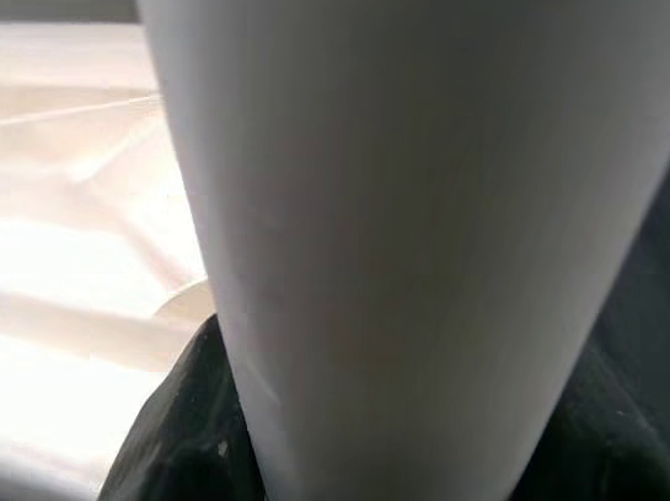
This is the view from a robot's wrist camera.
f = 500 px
Operator: At what distance from the camera does the point at x=552, y=68 appear in inches? Tell me briefly.
Robot: Approximately 1.6 in.
Operator: What's the distance to the point at x=365, y=4 from the camera position in inches? Tell me briefly.
Robot: Close to 1.6 in.
Operator: Where along the depth axis is the point at x=424, y=12, counting from the camera in inches? Tell me briefly.
Robot: Close to 1.6 in.
Operator: Is the point at x=516, y=431 less than 3 in away from where the picture was taken? Yes or no?
Robot: Yes.
Operator: Give me the depth of the point at x=317, y=155. In inches, please. Tell me briefly.
Robot: Its depth is about 1.9 in.
Operator: how far away is the point at x=192, y=403 from the camera in this shot
In inches, please. Tell me briefly.
Robot: Looks like 2.4 in.
